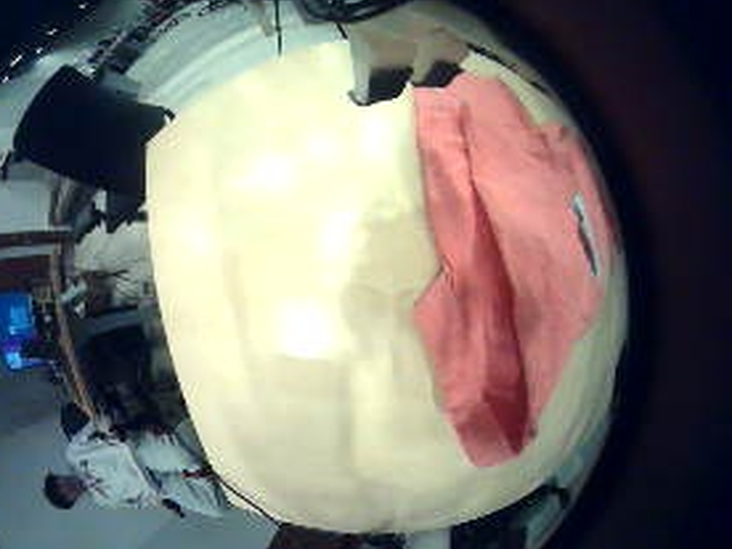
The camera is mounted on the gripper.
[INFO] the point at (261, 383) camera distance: 17.9 cm
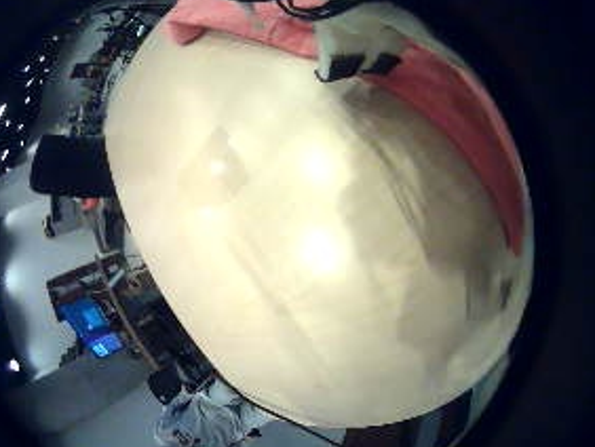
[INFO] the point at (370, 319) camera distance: 8.3 cm
